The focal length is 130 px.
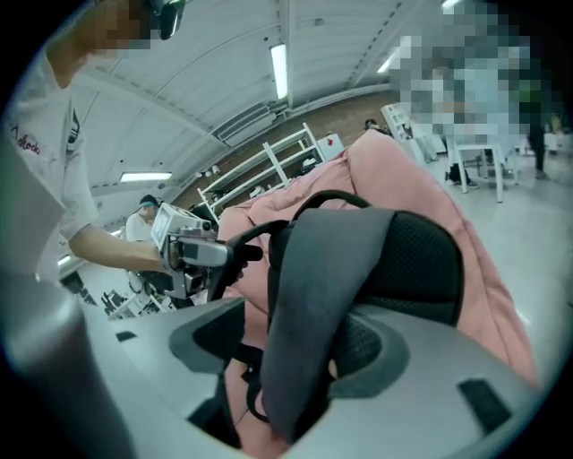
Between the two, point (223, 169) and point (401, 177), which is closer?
point (401, 177)

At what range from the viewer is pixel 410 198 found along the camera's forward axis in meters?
0.190

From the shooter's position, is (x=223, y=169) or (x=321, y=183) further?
(x=223, y=169)

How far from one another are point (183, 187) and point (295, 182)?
456.3cm

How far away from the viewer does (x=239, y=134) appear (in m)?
2.670

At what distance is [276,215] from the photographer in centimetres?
41.9

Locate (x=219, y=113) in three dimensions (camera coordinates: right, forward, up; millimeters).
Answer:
(-1356, 2022, 2354)

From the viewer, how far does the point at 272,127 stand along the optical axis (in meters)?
2.998

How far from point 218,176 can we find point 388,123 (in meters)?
5.001

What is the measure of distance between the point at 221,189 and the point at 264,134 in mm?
1910

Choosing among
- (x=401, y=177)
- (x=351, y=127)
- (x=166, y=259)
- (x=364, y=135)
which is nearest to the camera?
(x=166, y=259)

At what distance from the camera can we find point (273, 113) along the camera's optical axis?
2489mm

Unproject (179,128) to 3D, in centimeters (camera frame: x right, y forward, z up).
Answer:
(-199.8, 173.0, 189.4)

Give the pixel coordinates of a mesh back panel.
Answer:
[417,261]

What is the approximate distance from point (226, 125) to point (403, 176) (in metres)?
3.386

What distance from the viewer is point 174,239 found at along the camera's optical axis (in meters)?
0.180

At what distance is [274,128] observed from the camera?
10.085 feet

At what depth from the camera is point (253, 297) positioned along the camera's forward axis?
0.381 metres
